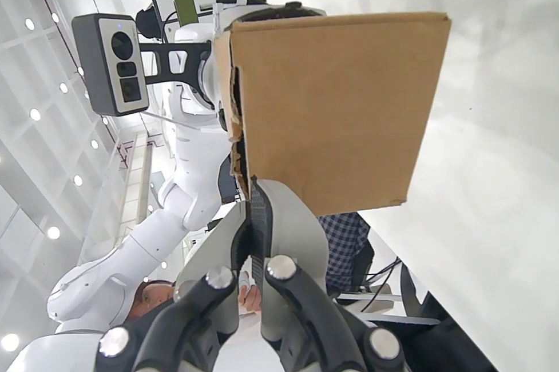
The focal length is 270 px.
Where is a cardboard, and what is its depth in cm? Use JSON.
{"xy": [328, 100], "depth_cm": 10.7}
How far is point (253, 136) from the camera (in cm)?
11.5
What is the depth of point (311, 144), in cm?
11.8
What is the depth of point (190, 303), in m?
0.075
